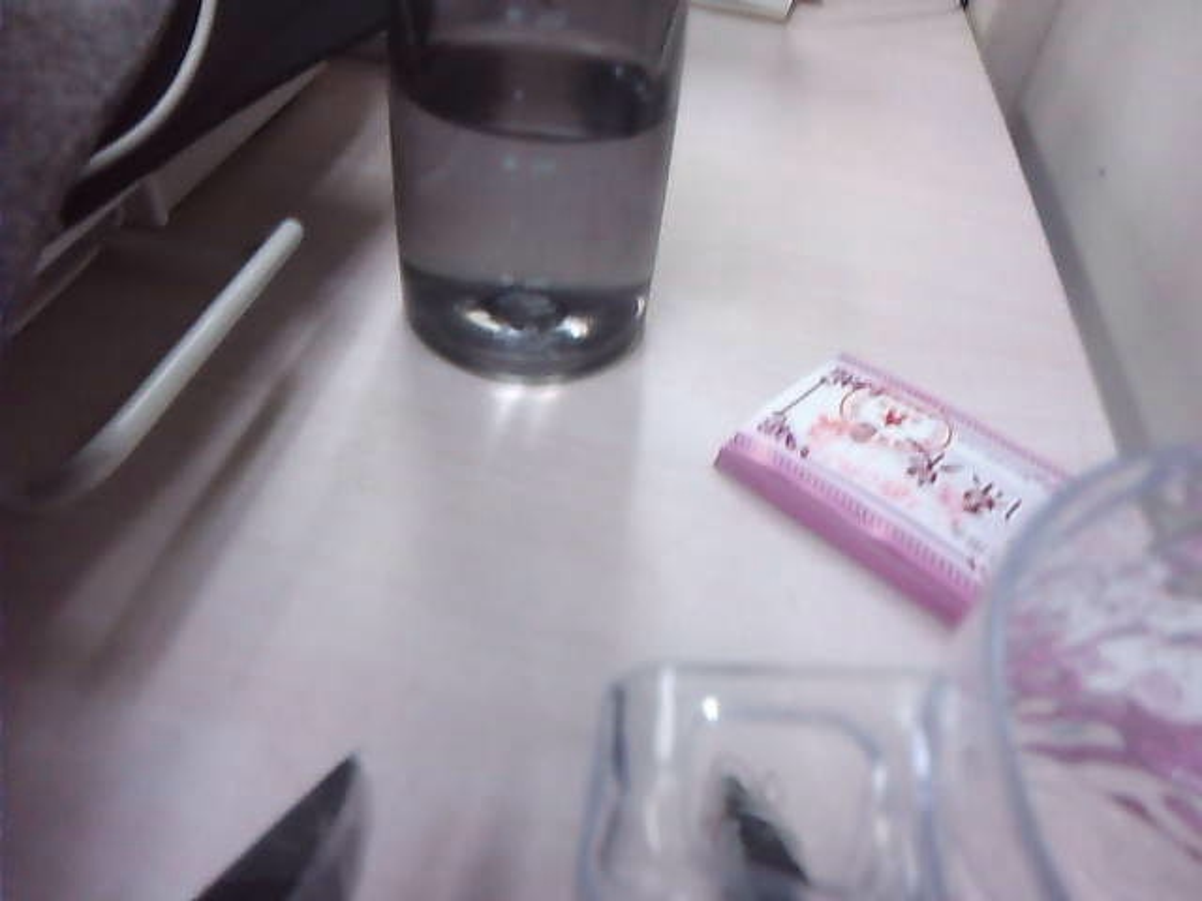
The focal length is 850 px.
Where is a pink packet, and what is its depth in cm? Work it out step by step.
Location: (885, 470)
Edges: (782, 395), (1003, 545)
Apparent size = √((1003 − 782)² + (545 − 395)²) = 267 px
True size ≈ 6.5 cm
Distance = focal length × true size ÷ apparent size = 850 × 6.5 ÷ 267 = 20.7 cm
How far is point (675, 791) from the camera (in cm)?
15.5
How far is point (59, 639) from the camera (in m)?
0.16
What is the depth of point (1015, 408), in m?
0.24
